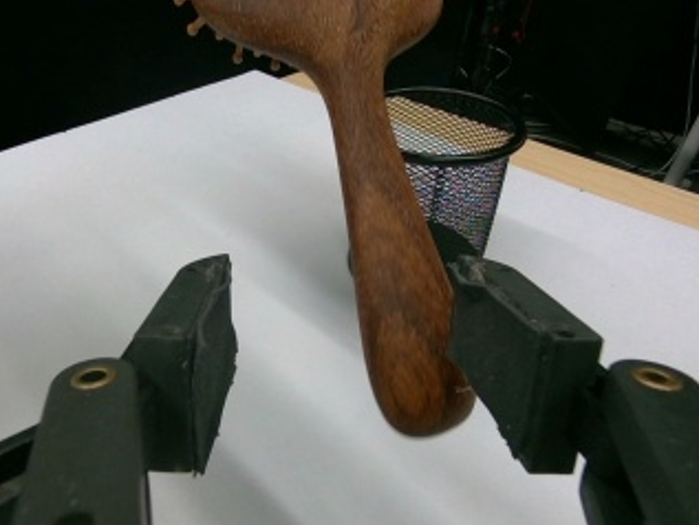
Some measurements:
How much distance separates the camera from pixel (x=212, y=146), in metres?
Approximately 0.428 metres.
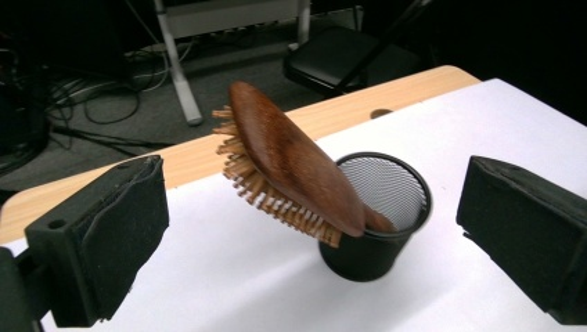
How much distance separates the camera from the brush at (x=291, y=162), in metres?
Approximately 0.145 metres.
